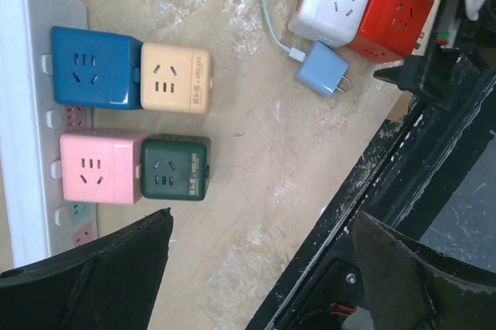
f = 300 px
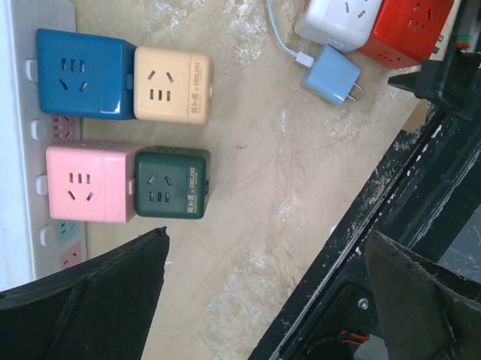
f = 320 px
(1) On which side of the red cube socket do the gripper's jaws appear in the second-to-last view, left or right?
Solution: left
